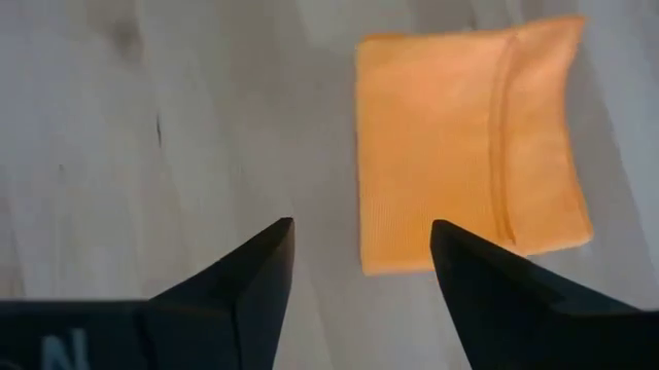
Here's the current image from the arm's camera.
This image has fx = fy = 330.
- Quick one: depth of pixel (136, 290)?
- ~0.270 meters
- distance camera pixel (104, 132)
- ~0.277 meters
- Let me know the depth of pixel (213, 244).
- ~0.273 meters
